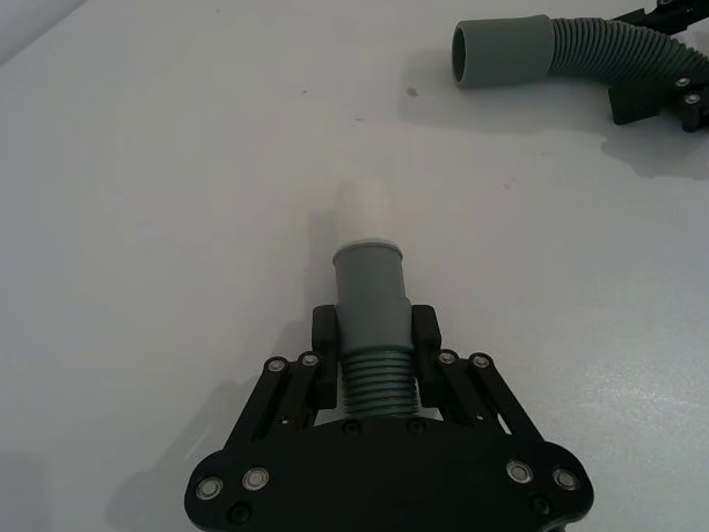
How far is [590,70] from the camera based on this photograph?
208 mm

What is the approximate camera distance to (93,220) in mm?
189

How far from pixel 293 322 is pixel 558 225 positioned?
11.6cm

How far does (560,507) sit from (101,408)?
0.493ft

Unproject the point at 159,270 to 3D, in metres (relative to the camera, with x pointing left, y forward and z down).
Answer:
(0.077, 0.180, 0.002)

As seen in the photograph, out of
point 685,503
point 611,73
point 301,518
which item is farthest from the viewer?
point 611,73

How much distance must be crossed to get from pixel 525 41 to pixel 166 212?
171 mm

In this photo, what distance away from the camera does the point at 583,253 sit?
18.4 centimetres

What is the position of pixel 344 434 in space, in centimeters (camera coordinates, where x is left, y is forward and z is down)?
(0.2, 10.2, 3.8)

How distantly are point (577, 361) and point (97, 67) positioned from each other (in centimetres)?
25.5

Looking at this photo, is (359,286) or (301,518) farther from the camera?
(359,286)

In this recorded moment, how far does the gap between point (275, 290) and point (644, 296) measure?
0.475 ft

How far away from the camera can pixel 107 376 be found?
16.6 centimetres

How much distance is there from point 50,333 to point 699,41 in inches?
13.40

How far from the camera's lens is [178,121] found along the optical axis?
8.32 inches

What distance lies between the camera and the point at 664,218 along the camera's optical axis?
0.634 feet

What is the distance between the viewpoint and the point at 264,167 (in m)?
0.203

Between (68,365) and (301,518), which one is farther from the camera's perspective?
(68,365)

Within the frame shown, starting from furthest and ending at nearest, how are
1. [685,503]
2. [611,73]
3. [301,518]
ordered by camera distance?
[611,73], [685,503], [301,518]

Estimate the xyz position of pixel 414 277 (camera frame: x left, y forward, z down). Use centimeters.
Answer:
(-2.3, 17.8, 0.5)

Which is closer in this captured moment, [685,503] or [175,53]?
[685,503]

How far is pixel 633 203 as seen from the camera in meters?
0.196

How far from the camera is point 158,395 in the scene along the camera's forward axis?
6.40 inches
